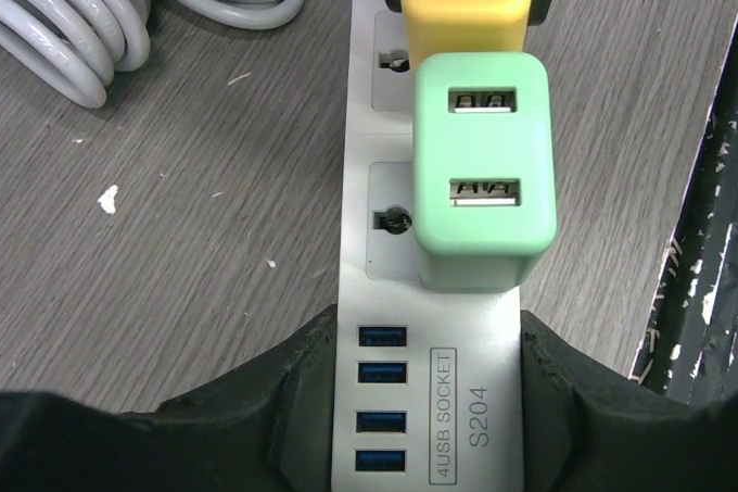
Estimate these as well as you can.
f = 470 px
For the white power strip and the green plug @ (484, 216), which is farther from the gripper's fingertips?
the green plug

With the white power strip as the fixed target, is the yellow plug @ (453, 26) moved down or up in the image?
down

